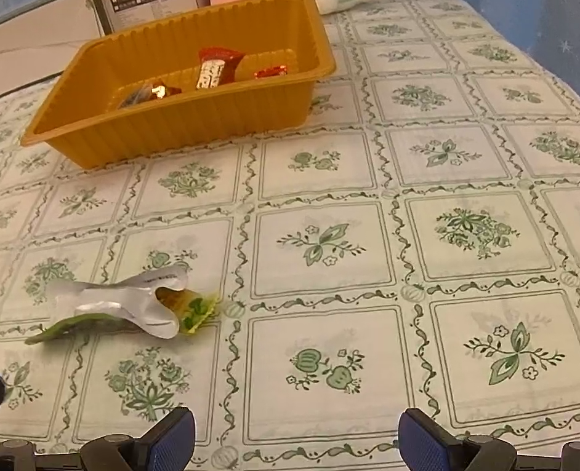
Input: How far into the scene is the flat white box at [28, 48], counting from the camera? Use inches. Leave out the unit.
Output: 23.4
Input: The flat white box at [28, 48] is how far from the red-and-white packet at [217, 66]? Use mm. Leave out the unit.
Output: 405
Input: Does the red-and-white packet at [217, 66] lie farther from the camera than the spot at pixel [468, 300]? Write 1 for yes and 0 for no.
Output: 1
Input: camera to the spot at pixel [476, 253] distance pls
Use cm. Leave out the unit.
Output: 26.7
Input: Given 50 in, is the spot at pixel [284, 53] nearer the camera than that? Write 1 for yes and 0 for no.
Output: 1
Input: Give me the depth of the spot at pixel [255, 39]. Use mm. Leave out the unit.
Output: 489
